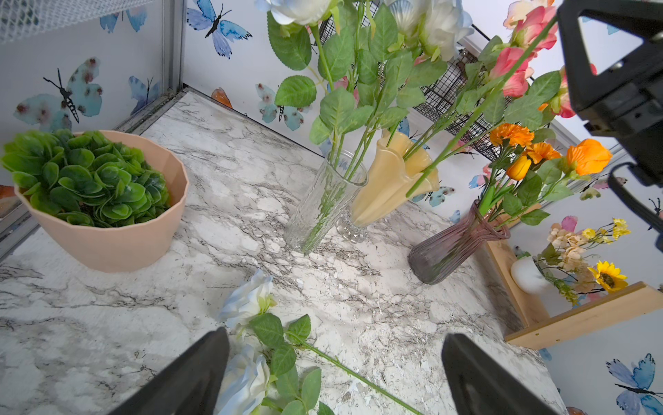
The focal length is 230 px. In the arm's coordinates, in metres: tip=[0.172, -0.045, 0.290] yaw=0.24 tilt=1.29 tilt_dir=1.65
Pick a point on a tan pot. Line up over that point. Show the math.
Tan pot: at (111, 249)
Spot straight below the gripper: below the image
Offset right in the image ≈ -0.163 m
Offset up in the image ≈ 0.120 m
Image right, in the arm's axes = (cos(yaw), sin(yaw)) = (cos(0.24), sin(0.24)) = (0.971, 0.238)
Image up, in the arm's axes = (-sin(yaw), cos(yaw)) = (-0.238, 0.971)
Move = offset right * image right + offset up * image up = -0.163 * (0.971, 0.238) + 0.120 * (-0.238, 0.971) = (-0.187, 0.078) m
Target = tip + move = (0.172, -0.045) + (-0.187, 0.078) = (-0.015, 0.033) m
Distance to move = sqrt((-0.187)^2 + 0.078^2) = 0.203 m
Lined up before moving (within 0.02 m)? 0.203 >= 0.02, so no
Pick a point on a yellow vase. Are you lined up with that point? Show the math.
Yellow vase: at (394, 175)
Spot straight below the gripper: below the image
Offset right in the image ≈ 0.161 m
Offset up in the image ≈ 0.295 m
Image right, in the arm's axes = (cos(yaw), sin(yaw)) = (cos(0.24), sin(0.24)) = (0.971, 0.238)
Image up, in the arm's axes = (-sin(yaw), cos(yaw)) = (-0.238, 0.971)
Move = offset right * image right + offset up * image up = 0.161 * (0.971, 0.238) + 0.295 * (-0.238, 0.971) = (0.086, 0.325) m
Target = tip + move = (0.172, -0.045) + (0.086, 0.325) = (0.258, 0.280) m
Distance to move = sqrt(0.086^2 + 0.325^2) = 0.336 m
Lined up (within 0.02 m)? 0.336 >= 0.02, so no
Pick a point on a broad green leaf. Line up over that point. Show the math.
Broad green leaf: at (295, 94)
Spot straight below the gripper: below the image
Offset right in the image ≈ -0.040 m
Offset up in the image ≈ 0.252 m
Image right, in the arm's axes = (cos(yaw), sin(yaw)) = (cos(0.24), sin(0.24)) = (0.971, 0.238)
Image up, in the arm's axes = (-sin(yaw), cos(yaw)) = (-0.238, 0.971)
Move = offset right * image right + offset up * image up = -0.040 * (0.971, 0.238) + 0.252 * (-0.238, 0.971) = (-0.099, 0.235) m
Target = tip + move = (0.172, -0.045) + (-0.099, 0.235) = (0.073, 0.190) m
Distance to move = sqrt((-0.099)^2 + 0.235^2) = 0.255 m
Lined up before moving (within 0.02 m)? 0.255 >= 0.02, so no
